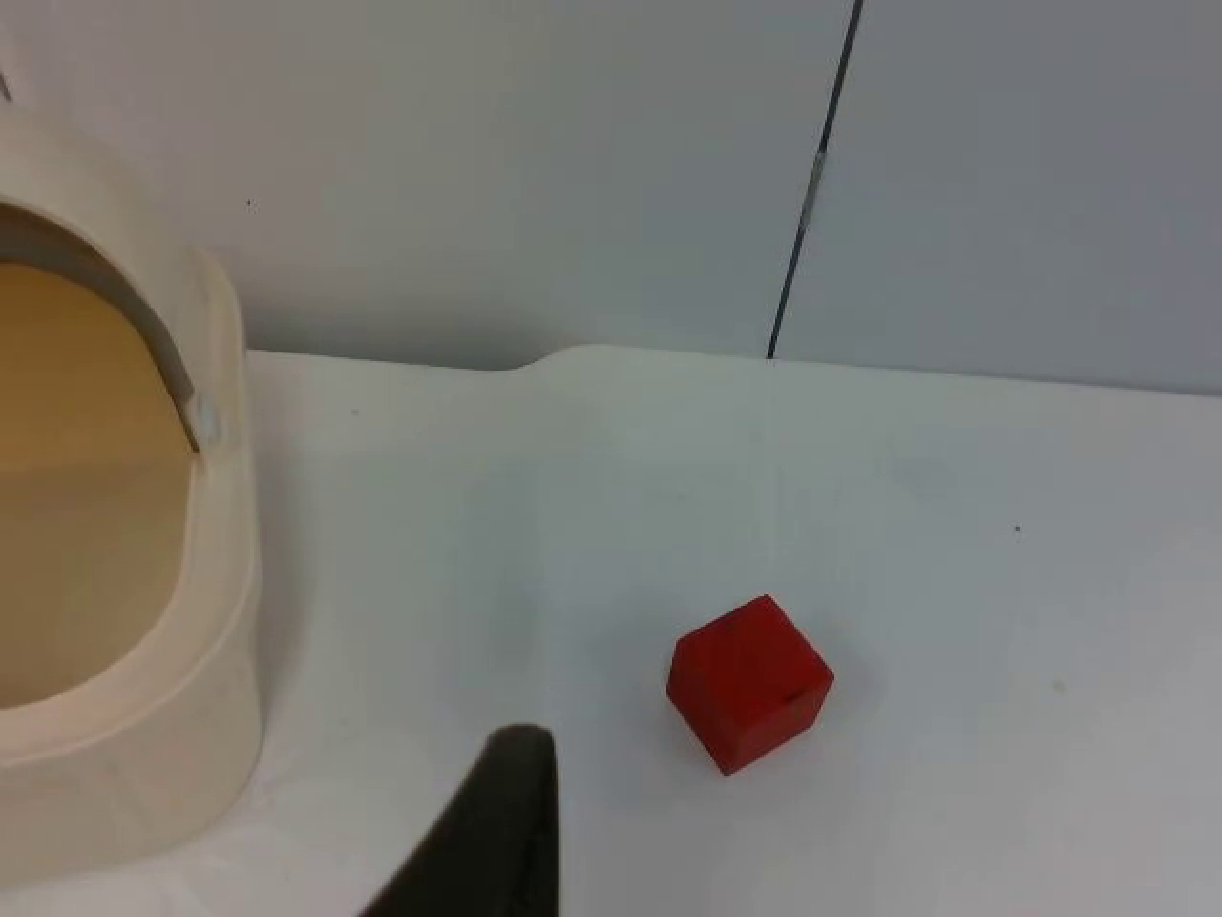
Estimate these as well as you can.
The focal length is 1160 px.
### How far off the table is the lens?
about 18.9 inches

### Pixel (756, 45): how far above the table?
about 8.2 inches

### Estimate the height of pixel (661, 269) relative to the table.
about 2.6 inches

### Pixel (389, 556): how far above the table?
about 0.0 inches

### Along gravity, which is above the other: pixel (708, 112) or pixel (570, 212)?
pixel (708, 112)

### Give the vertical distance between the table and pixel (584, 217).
about 3.9 inches

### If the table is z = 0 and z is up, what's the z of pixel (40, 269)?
about 9.2 inches

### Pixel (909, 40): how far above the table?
about 8.5 inches

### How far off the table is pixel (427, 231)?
about 3.2 inches

